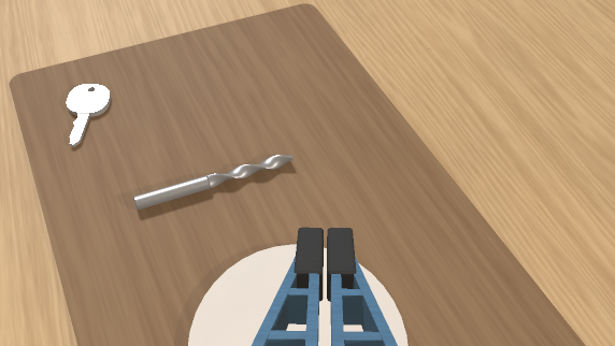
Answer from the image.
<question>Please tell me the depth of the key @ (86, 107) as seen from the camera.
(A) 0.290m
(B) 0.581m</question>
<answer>(A) 0.290m</answer>
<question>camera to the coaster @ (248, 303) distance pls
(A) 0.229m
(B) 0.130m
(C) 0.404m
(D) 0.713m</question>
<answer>(A) 0.229m</answer>
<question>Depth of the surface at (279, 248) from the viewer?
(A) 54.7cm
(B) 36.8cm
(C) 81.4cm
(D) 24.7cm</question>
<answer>(D) 24.7cm</answer>
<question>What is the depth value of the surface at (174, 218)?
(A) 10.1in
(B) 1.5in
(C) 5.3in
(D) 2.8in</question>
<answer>(A) 10.1in</answer>
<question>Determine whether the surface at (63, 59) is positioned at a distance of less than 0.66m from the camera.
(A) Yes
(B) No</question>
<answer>(A) Yes</answer>
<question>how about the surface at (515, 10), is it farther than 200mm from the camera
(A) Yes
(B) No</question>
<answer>(A) Yes</answer>
